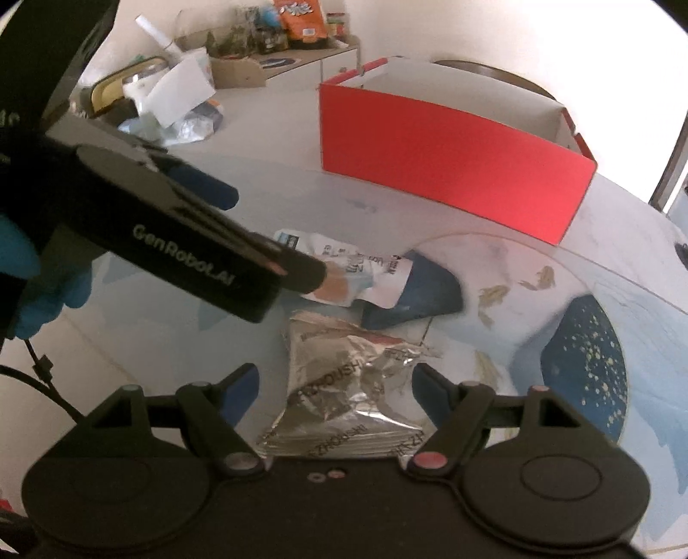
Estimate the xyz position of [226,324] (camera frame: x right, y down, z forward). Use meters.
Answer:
(-0.083, 0.022, 0.228)

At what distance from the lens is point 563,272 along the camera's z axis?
0.26m

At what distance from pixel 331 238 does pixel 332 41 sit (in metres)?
0.96

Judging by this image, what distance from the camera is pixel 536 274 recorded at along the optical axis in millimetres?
257

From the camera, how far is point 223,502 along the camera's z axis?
0.04m

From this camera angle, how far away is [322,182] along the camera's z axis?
0.34m

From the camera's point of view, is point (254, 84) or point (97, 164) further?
point (254, 84)

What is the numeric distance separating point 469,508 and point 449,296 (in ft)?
0.70

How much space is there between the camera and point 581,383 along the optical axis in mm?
189

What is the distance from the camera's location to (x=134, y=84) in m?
0.37

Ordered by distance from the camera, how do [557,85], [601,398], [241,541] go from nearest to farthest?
[241,541] → [601,398] → [557,85]

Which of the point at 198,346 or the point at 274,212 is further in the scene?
the point at 274,212

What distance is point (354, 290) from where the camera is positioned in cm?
23.4

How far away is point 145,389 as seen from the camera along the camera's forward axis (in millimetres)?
194

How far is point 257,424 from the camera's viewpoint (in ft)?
0.56

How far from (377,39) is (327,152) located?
38.48 inches

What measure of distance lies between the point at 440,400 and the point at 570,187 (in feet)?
0.84

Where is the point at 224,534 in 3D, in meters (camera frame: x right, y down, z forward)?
(-0.017, 0.037, 0.037)

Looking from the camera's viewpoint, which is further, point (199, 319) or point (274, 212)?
point (274, 212)

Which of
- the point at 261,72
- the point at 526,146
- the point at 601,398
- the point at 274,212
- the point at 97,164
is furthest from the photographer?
the point at 261,72

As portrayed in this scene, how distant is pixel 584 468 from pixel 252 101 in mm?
690

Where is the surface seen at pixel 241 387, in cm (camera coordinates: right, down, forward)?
(-3.3, 3.3, 10.5)

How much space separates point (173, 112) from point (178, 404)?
49.3 centimetres
